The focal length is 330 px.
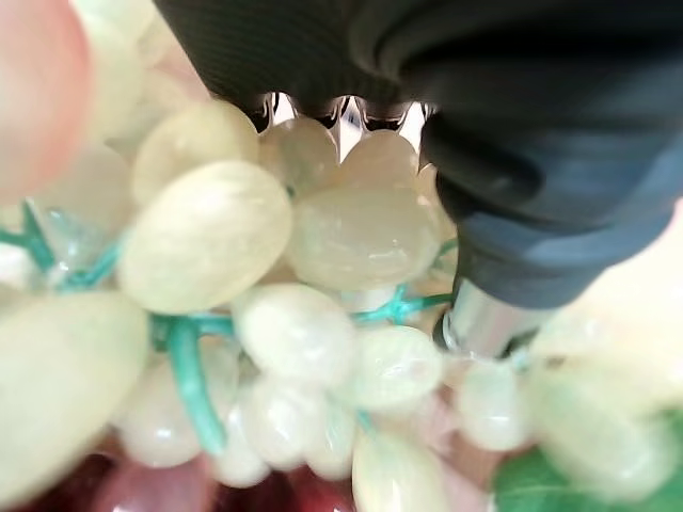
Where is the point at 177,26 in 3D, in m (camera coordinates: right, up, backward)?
(-0.033, 0.048, -0.065)

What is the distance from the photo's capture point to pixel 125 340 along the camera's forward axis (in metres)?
0.066

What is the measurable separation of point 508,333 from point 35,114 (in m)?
0.107

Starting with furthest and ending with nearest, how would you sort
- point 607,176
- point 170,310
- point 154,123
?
point 154,123 → point 170,310 → point 607,176

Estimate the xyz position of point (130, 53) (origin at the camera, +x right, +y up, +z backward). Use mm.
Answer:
(-59, 61, -92)

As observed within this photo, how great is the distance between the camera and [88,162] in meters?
0.095

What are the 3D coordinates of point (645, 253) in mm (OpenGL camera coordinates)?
(120, 9, -135)

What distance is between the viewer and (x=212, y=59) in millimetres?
70

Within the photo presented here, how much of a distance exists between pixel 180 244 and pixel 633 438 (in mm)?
105

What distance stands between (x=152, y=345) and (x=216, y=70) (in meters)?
0.061

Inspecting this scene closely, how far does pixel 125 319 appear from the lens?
0.066 metres

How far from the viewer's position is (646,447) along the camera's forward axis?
0.073 m

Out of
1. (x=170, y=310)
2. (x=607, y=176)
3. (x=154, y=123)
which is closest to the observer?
(x=607, y=176)

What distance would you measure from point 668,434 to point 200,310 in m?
0.123

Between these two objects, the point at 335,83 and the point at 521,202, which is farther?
the point at 335,83

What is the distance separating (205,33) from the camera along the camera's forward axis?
0.065 meters

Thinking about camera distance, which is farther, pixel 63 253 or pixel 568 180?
pixel 63 253

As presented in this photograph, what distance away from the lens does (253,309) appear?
0.072m

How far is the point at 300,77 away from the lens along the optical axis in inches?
2.94

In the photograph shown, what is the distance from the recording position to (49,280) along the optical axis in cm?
7.0

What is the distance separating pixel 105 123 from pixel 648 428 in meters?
0.159

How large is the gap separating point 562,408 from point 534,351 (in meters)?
0.022

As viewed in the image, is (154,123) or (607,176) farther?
(154,123)
